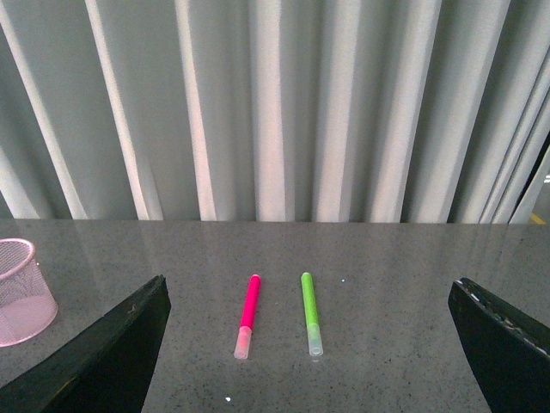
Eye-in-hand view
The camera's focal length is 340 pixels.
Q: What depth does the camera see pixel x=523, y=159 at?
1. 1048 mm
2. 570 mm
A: 2
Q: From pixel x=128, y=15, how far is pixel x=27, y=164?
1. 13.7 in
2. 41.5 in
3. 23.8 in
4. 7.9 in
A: 1
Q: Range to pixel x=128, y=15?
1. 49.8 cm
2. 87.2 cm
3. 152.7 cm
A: 1
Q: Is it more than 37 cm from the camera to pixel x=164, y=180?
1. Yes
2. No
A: 1
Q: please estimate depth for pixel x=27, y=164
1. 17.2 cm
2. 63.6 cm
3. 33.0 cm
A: 2
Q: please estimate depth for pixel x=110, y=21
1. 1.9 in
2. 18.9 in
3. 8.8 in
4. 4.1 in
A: 2
